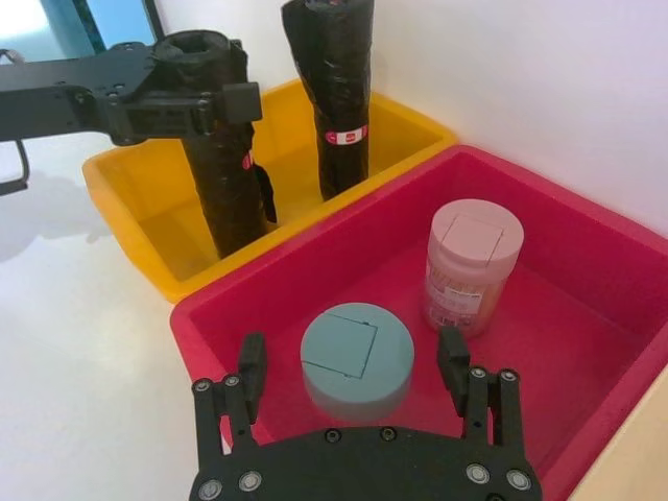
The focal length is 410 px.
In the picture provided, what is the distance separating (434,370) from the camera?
254mm

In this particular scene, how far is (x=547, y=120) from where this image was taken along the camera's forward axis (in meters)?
0.261

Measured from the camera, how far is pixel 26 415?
25.9 centimetres

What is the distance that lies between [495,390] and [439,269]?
0.093 meters

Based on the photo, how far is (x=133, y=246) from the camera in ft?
0.811

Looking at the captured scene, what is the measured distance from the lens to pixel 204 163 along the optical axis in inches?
9.78

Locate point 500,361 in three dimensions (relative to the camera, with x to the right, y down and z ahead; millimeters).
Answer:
(102, 69, 254)

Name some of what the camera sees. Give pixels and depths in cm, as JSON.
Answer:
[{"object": "red-and-white sticker", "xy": [350, 135], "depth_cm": 30.6}, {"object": "teal-lidded jar", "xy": [357, 356], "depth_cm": 17.3}]

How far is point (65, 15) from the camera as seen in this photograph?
1250mm

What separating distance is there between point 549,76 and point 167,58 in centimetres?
21.9

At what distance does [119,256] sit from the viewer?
33.5cm

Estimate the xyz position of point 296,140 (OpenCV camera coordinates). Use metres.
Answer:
(-0.040, -0.114, 0.422)

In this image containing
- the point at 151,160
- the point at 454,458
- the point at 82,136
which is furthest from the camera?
the point at 82,136

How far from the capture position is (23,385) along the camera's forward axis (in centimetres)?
27.2

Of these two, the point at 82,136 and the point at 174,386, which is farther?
the point at 82,136

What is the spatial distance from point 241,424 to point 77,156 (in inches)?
16.39

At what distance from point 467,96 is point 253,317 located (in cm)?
21.8
